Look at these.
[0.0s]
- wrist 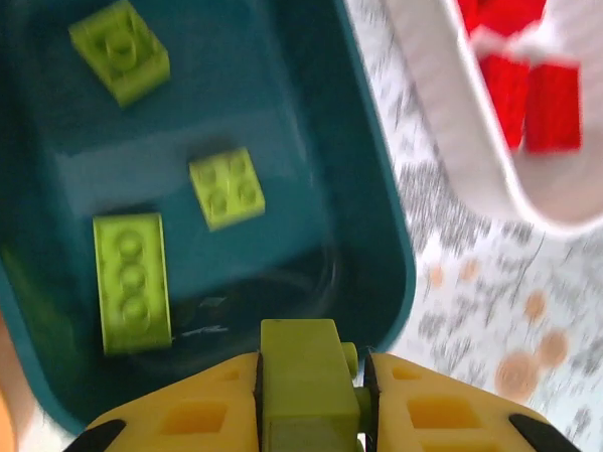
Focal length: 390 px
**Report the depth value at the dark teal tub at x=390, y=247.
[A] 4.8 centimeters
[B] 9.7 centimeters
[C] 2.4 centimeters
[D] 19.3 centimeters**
D

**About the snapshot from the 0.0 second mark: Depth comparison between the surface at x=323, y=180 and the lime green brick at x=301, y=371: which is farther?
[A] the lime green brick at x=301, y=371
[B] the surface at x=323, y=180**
B

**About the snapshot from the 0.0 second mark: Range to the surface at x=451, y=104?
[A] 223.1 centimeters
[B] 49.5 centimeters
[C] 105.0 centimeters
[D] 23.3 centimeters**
D

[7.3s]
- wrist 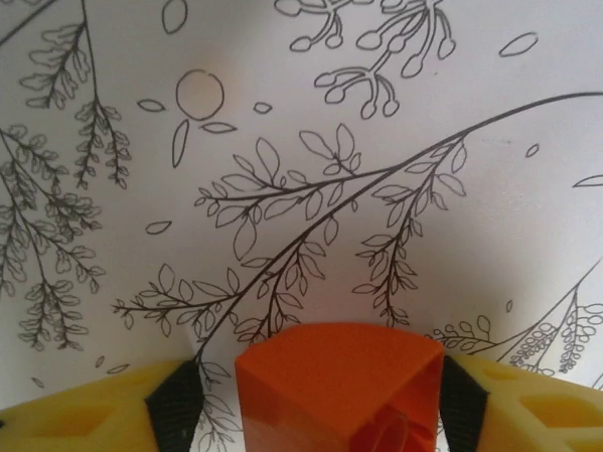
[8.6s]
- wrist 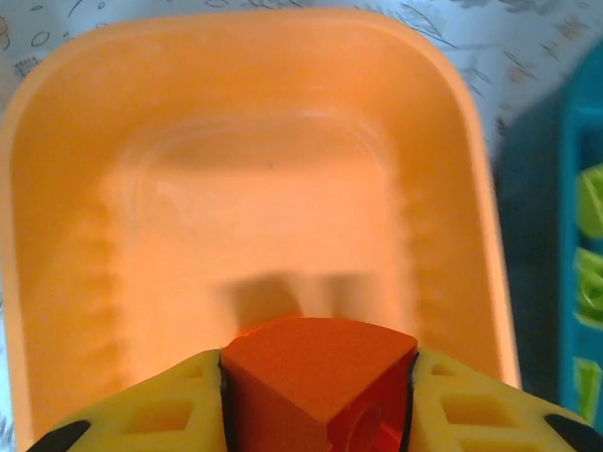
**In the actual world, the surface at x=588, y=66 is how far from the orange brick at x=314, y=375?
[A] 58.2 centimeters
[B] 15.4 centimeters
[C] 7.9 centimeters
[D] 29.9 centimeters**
B

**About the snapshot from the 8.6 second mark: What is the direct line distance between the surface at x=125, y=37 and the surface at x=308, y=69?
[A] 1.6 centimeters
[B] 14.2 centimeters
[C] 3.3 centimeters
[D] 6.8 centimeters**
D

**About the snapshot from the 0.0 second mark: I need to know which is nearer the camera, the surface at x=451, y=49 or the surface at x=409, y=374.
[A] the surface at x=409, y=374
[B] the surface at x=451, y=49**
A

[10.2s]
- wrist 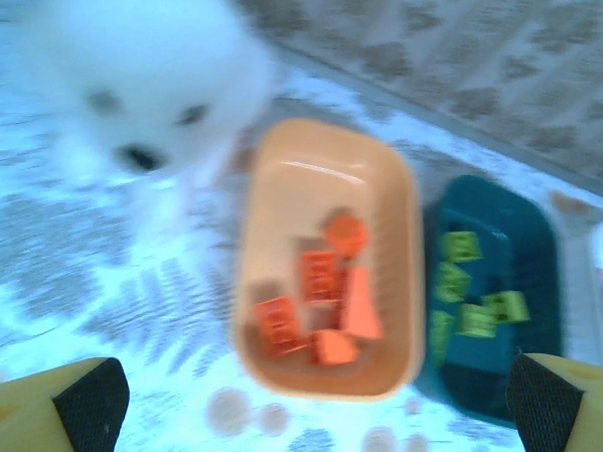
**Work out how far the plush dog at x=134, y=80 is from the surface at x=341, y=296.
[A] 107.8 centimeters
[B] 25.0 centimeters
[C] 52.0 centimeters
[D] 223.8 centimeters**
B

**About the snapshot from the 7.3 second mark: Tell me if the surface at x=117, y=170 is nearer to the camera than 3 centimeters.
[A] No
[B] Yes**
A

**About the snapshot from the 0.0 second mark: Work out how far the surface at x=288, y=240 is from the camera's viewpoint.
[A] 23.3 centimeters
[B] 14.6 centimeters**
A

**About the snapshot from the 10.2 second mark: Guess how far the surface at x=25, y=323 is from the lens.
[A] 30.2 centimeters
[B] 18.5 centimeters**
A

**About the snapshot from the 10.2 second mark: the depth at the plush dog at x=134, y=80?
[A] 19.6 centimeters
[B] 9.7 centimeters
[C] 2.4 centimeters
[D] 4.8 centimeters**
A

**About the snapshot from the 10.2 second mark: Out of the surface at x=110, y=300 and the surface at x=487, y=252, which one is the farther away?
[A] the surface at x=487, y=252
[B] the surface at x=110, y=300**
A

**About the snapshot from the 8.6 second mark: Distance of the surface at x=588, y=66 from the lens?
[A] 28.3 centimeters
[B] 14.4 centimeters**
B

